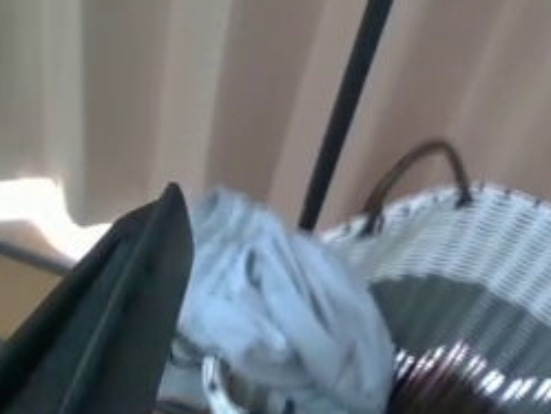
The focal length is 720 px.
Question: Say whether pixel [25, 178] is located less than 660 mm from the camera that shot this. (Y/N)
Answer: N

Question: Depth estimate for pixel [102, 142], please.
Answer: 1095 mm

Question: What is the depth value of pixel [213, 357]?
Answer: 550 mm

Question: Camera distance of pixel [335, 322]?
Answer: 606 mm

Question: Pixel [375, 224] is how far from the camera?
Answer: 688 mm

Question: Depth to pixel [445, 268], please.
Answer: 850 mm

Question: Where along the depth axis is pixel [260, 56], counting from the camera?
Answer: 924 mm

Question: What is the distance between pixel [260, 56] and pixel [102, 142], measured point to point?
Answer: 297 mm

